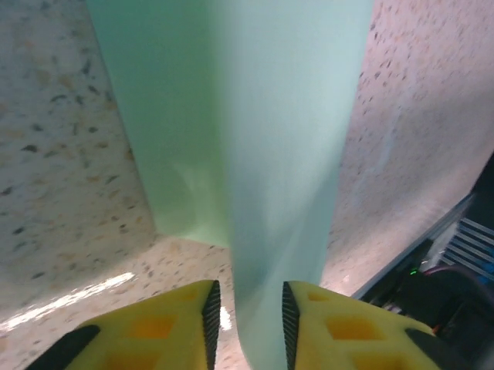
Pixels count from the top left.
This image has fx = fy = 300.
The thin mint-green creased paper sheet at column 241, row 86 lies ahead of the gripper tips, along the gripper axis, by 0.028 metres.
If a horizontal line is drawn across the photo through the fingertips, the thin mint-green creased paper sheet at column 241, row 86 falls above it.
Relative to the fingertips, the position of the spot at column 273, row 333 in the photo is lower.
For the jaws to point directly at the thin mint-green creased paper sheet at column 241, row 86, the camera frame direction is up.
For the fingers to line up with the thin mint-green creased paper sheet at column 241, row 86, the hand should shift 0.004 metres left.
